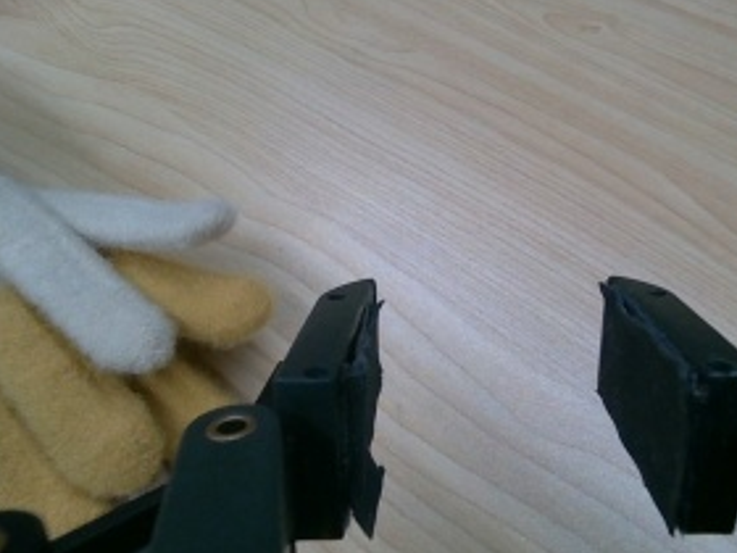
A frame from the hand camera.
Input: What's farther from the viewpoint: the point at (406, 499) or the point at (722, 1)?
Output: The point at (722, 1) lies farther out.
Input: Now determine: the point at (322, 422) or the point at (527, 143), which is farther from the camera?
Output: Farther: the point at (527, 143)
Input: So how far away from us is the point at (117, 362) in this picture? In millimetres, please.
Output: Approximately 168 mm.
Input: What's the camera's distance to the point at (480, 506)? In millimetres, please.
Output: That's 155 mm.
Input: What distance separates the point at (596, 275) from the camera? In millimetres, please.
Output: I'd estimate 191 mm.
